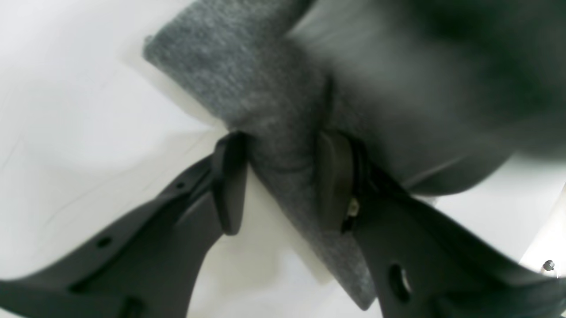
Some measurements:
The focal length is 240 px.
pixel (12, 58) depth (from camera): 9.4 cm
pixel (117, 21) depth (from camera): 10.1 cm
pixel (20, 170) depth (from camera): 9.9 cm
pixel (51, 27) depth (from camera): 9.6 cm
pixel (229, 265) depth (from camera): 12.2 cm
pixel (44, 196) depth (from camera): 10.2 cm
